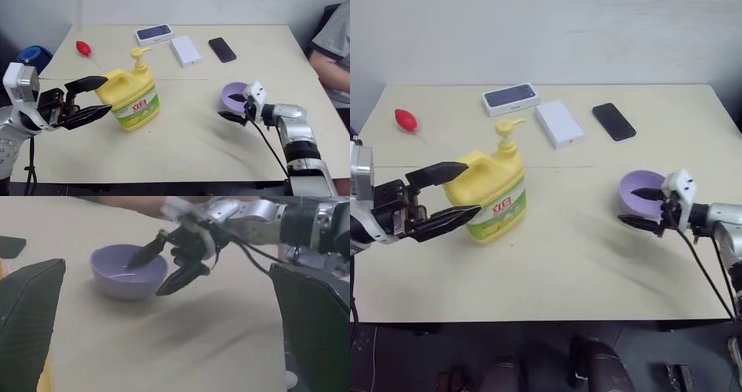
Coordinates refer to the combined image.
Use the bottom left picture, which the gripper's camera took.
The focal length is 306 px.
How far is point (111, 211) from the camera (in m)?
0.892
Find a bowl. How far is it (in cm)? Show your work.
Location: (128, 271)
Endpoints: (92, 271), (168, 271)
Span in pixels = 168 − 92 = 76 px
True span ≈ 12.0 cm
Depth = focal length × true span ÷ span in pixels = 306 × 12.0 ÷ 76 = 48.3 cm
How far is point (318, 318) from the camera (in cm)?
7.4
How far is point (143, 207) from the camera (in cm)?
94.3
